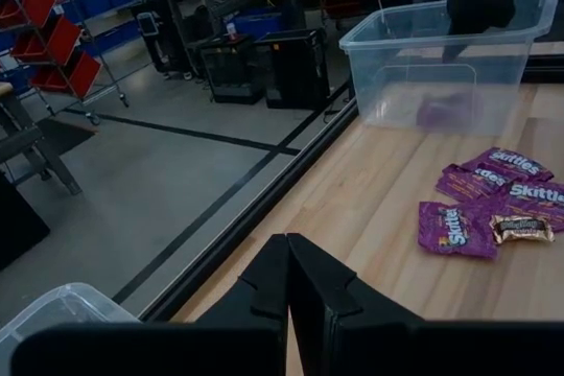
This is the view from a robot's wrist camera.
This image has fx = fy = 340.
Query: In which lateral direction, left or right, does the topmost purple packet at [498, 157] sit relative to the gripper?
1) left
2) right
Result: 2)
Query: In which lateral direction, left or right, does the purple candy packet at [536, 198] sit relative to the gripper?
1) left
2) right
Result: 2)
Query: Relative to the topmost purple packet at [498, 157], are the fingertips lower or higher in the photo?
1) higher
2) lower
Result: 2)
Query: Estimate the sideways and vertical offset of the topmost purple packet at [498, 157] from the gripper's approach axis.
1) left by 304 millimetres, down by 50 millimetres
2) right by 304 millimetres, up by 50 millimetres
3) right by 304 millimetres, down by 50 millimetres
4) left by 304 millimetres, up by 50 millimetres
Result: 3)
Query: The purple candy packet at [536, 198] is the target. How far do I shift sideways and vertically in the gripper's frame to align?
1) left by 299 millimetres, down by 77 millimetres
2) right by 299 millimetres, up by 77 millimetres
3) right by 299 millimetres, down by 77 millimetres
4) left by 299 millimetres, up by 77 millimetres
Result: 3)
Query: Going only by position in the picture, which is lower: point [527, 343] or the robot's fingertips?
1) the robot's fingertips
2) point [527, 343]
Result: 2)
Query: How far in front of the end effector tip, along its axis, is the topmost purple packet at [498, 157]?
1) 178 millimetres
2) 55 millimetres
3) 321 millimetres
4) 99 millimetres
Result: 3)
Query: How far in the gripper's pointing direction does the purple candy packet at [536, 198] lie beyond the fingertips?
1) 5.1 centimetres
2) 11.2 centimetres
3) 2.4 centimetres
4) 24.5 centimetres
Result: 4)
